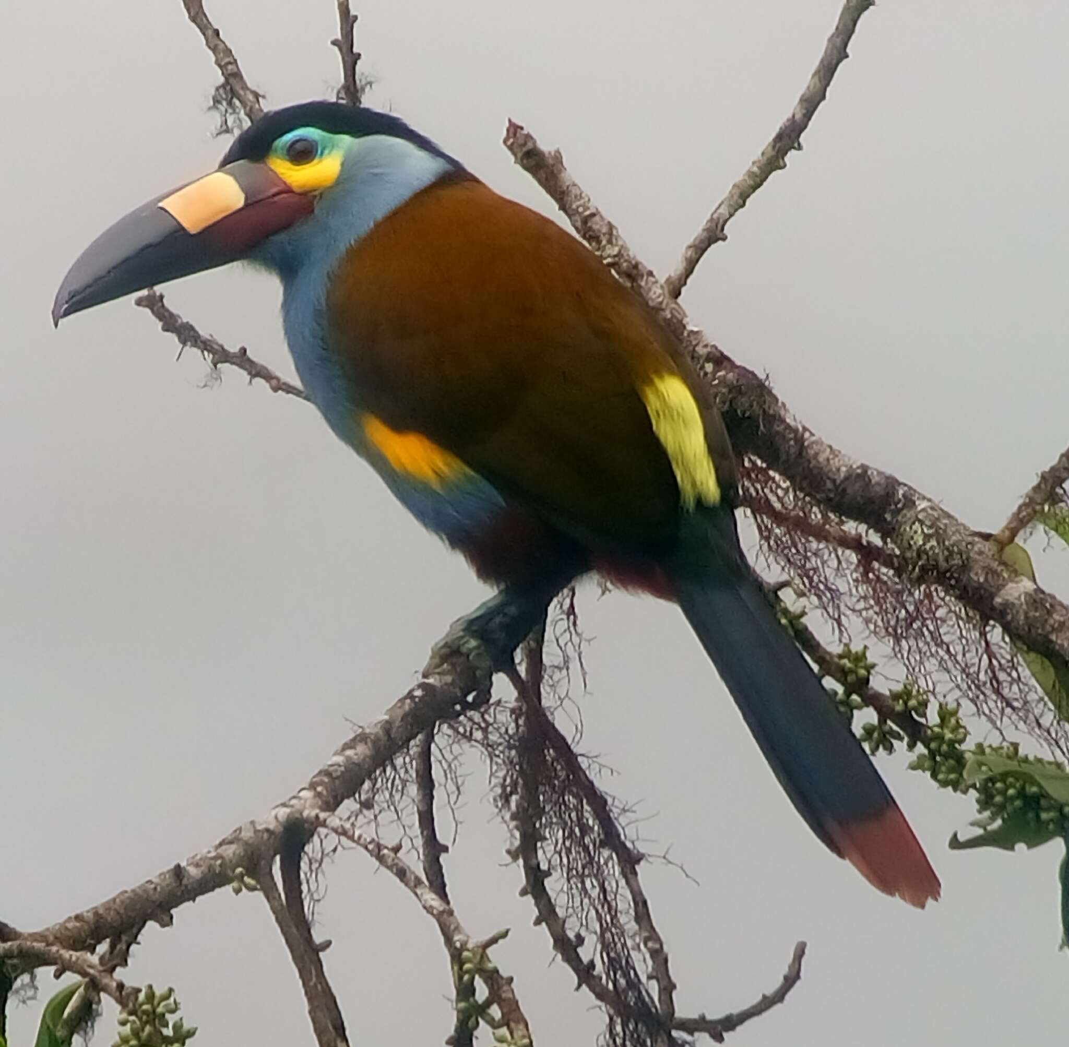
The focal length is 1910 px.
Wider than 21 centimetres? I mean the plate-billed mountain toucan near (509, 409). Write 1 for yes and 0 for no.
0
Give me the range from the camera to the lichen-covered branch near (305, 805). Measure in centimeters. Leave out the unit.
66.5
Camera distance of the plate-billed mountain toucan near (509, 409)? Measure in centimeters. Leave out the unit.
74.4
